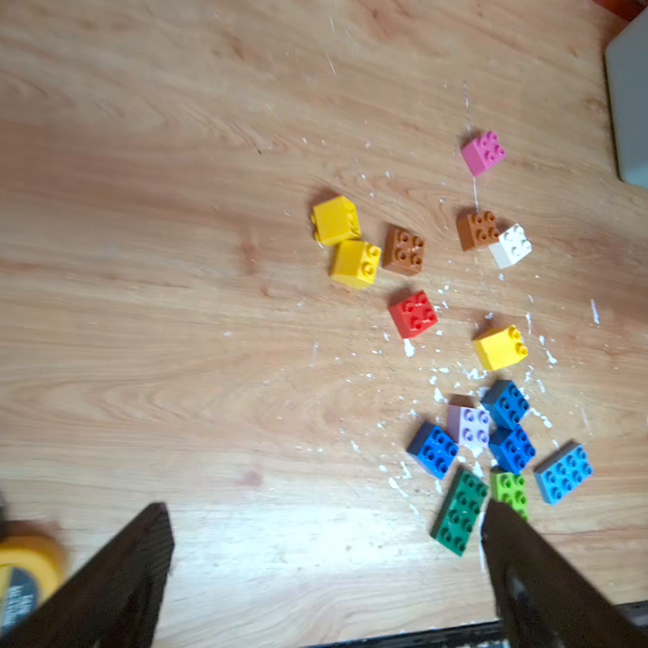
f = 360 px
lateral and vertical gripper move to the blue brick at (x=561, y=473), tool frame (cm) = 24 to the right / 21 down
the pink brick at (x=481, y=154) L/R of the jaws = right
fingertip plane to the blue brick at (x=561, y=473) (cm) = 20
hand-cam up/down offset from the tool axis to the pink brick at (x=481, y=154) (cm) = 6 up
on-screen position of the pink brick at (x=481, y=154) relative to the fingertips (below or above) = above
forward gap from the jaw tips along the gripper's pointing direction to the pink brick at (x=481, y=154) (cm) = 34
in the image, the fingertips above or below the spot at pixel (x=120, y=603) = above
